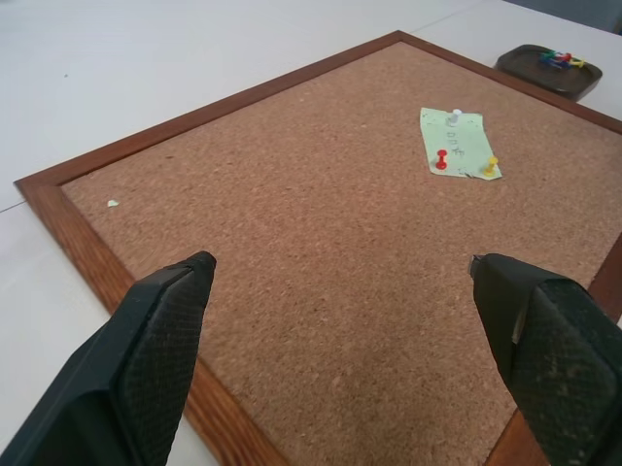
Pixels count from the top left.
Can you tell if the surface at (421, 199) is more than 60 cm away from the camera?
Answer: Nope.
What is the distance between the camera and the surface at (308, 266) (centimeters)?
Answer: 19.9 cm.
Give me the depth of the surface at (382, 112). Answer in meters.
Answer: 0.308 m.
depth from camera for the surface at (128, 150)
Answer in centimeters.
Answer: 25.4 cm.
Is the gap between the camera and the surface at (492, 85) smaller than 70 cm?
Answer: Yep.
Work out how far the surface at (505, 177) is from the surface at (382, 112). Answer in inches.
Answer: 4.2 in.
